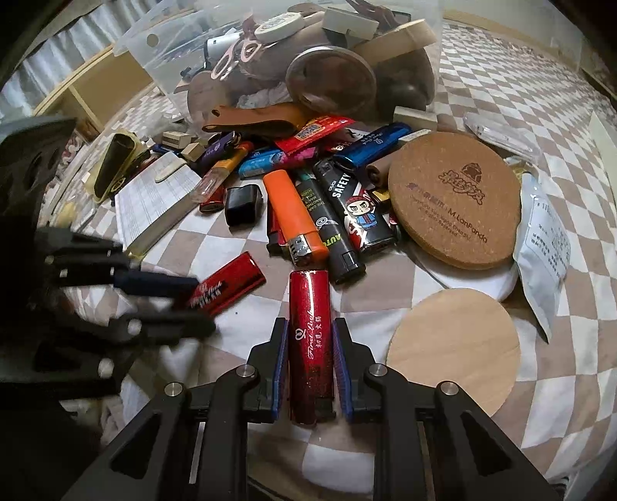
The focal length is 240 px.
(1) In this picture, how far from the camera is the spot at (287, 104) in cm?
Solution: approx. 19.9 cm
(2) Depth of the spot at (360, 77) from the viewer in cm?
Solution: approx. 16.0 cm
(3) how far the spot at (235, 387) from the spot at (360, 77)
I need it in cm.
Solution: approx. 23.7 cm
(4) nearer the camera? the spot at (410, 110) or the spot at (405, 368)
Solution: the spot at (405, 368)
(5) Please determine how far apart the spot at (476, 193) and the spot at (405, 368) are. I need it in cm.
Solution: approx. 10.3 cm
(6) Next: the spot at (476, 193) or the spot at (235, 387), which is closer to the camera?
Solution: the spot at (235, 387)
